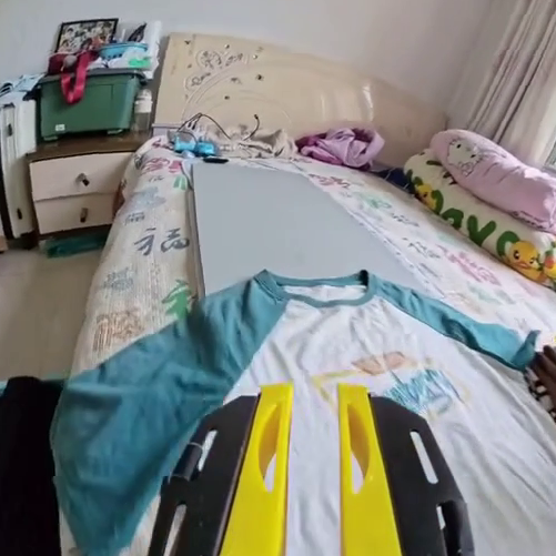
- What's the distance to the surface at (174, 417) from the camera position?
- ~334 millimeters
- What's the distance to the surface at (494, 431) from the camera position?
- ~375 millimeters
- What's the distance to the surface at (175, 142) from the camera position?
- ~1637 millimeters
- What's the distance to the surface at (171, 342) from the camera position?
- ~458 millimeters
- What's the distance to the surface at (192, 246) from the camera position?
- ~737 millimeters
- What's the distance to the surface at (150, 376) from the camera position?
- ~387 millimeters
